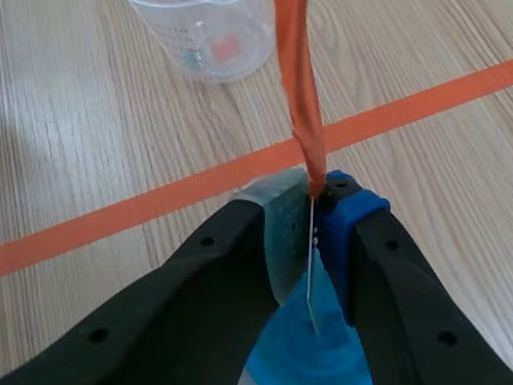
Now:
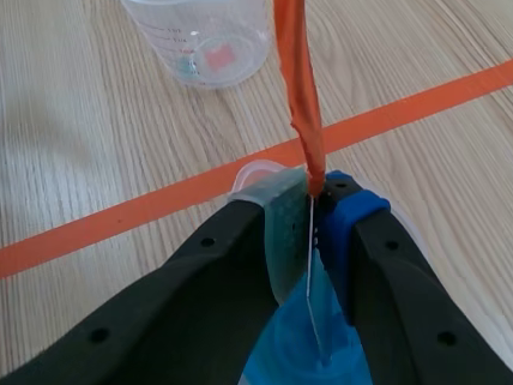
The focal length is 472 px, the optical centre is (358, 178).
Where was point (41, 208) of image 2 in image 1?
[54, 200]
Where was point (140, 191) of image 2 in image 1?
[149, 185]
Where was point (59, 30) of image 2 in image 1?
[65, 16]
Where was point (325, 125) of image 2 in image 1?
[328, 123]
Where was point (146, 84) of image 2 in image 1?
[153, 75]
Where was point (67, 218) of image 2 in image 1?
[80, 211]
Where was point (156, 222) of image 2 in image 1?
[165, 216]
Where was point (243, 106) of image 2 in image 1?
[249, 100]
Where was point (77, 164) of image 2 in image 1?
[87, 157]
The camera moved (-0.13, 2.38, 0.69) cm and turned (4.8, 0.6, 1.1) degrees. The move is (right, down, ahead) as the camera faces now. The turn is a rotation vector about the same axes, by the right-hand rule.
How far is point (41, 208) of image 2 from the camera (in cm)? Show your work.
Same point in image 1: (54, 200)
Lens distortion: too large to triangulate
Depth by eye ≈ 28.6 cm
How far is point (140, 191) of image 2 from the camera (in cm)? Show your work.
Same point in image 1: (149, 185)
Lens distortion: small
Corrected for the turn = (149, 185) rotated by (-4.8, -0.6, -1.1) degrees = (143, 229)
Disparity in y = 229 - 191 = 38 px
Pixels from centre = 229 - 178 = 51 px
Depth = (focal length * move down - pixels from centre * move ahead) / disparity = (472 * 2.38 - 51 * 0.69) / 38 = (1123.36 - 35.19) / 38 = 1088.17 / 38 = 28.6 cm
